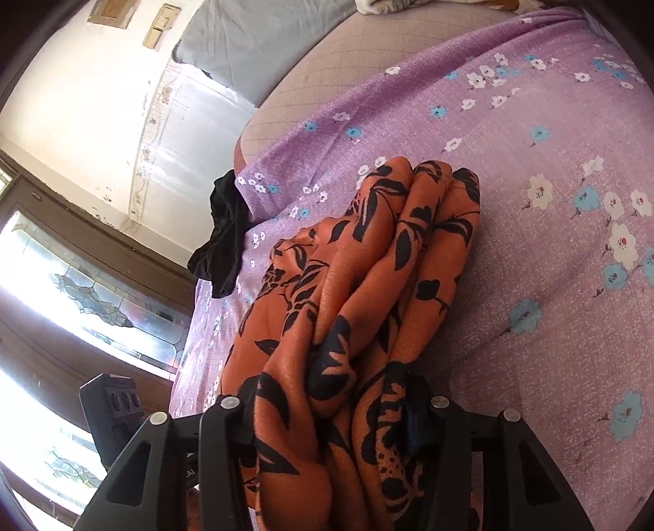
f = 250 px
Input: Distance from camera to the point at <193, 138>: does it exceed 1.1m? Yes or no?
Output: no
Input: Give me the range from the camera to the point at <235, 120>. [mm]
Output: Estimated at 623mm.
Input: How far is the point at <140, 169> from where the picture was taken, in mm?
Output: It's about 761mm away.
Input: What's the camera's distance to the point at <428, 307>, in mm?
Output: The depth is 95mm.
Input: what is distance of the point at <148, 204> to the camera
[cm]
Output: About 94.2cm from the camera.
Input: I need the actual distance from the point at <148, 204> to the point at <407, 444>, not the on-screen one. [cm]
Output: Straight line: 135.2cm.
